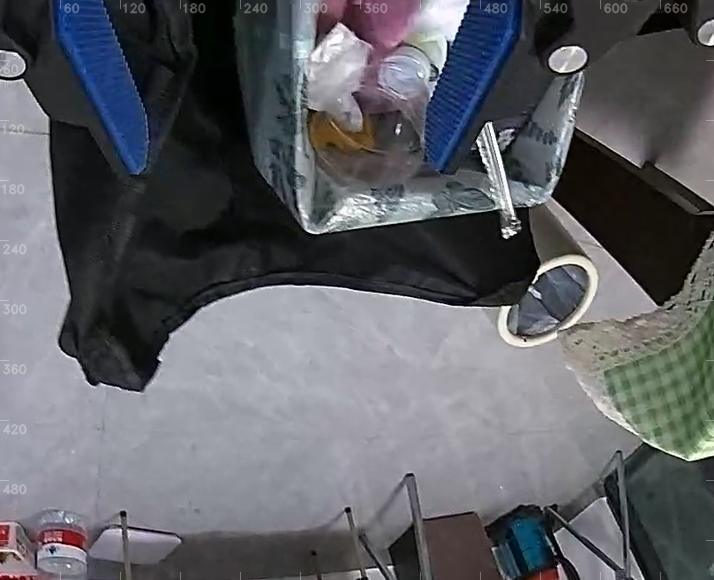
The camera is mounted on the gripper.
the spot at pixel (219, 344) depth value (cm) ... 115
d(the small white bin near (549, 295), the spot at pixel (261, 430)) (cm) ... 81
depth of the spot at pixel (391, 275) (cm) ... 47
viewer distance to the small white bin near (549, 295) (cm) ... 102
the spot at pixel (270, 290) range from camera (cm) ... 108
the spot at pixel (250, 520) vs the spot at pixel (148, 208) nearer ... spot at pixel (148, 208)
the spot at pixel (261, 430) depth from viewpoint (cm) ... 139
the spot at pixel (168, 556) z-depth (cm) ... 174
